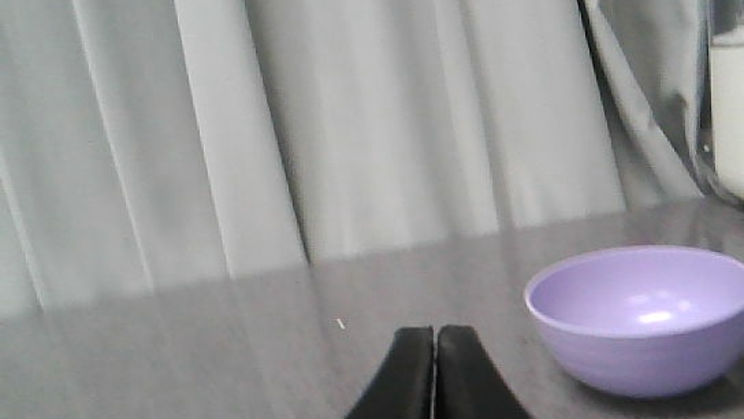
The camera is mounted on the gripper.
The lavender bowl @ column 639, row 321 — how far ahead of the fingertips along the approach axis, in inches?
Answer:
12.2 inches
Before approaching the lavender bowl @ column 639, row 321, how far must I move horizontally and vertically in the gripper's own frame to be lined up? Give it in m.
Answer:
0.147 metres to the right / 0.176 metres down
